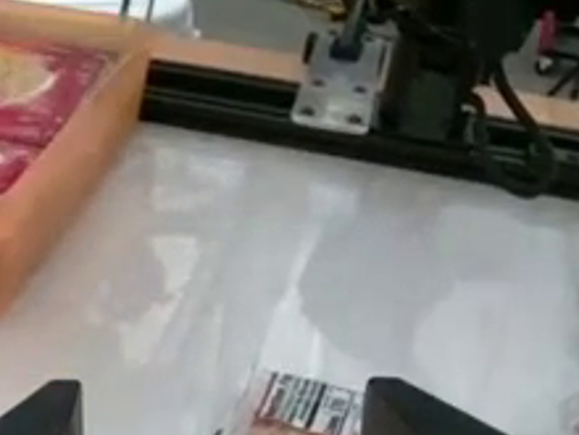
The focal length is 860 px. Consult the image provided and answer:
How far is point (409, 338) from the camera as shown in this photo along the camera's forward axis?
41.0 centimetres

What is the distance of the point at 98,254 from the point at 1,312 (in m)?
0.07

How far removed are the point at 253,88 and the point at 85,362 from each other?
11.61 inches

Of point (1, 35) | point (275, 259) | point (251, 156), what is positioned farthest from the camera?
point (251, 156)

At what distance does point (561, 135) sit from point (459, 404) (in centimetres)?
28.1

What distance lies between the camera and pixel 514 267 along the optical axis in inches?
18.87

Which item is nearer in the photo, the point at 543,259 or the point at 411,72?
the point at 543,259

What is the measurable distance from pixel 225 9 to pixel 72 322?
9.781ft

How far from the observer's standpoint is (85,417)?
331 mm

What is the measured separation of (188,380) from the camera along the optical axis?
0.36 m

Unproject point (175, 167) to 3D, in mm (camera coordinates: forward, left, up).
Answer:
(519, 71, 30)

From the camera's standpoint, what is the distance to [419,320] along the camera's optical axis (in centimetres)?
42.4

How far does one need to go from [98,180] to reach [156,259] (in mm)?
80

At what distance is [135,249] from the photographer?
0.44 m

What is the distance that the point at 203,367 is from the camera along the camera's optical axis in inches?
14.53

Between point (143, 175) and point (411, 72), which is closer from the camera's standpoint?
point (143, 175)

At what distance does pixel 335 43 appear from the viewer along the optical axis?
66.5 centimetres

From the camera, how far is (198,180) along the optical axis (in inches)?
20.07

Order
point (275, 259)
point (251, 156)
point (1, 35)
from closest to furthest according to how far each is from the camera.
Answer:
point (275, 259) → point (1, 35) → point (251, 156)

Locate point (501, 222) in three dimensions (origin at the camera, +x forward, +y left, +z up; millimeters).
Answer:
(517, -118, -4)

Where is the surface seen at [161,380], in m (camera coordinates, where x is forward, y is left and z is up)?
(0.358, 0.055, -0.070)

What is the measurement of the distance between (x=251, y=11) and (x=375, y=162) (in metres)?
2.79

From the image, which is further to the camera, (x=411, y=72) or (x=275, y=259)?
(x=411, y=72)
